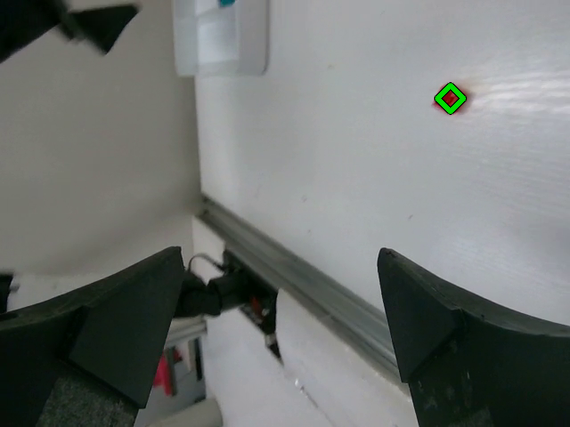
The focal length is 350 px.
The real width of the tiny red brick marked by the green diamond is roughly 0.022 meters.
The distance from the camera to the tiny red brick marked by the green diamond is 0.250 meters.
